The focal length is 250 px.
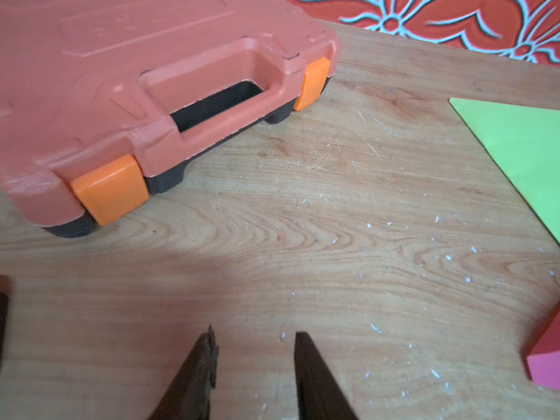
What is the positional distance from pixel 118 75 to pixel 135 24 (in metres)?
0.056

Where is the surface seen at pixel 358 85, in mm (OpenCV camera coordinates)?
(90, -138, 307)

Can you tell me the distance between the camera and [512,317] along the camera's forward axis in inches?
7.83

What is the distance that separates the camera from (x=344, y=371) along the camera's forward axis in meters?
0.153

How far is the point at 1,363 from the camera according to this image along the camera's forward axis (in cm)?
11.2

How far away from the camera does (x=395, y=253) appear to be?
0.661ft

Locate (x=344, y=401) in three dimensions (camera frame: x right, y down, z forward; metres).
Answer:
(0.016, 0.046, 0.068)

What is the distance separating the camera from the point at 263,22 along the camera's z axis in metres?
0.210

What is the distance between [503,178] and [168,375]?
33.2cm

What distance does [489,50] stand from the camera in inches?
17.49

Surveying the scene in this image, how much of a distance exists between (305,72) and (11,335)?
9.73 inches

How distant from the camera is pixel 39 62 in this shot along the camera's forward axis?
0.134 meters

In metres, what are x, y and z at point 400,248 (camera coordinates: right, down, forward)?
(0.089, 0.027, 0.205)

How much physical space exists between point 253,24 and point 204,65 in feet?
0.224

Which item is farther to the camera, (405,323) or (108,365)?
(405,323)

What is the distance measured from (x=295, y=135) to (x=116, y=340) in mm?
199

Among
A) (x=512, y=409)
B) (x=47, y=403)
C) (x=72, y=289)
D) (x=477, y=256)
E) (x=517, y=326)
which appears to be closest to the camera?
(x=47, y=403)

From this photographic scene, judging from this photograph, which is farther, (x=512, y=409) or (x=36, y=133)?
(x=512, y=409)

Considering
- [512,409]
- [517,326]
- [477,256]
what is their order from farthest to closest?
[477,256] → [517,326] → [512,409]

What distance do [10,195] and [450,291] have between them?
0.877ft

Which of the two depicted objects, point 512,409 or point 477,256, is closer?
point 512,409

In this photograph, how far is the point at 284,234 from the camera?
185mm

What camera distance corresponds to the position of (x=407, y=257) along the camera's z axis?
0.664 ft
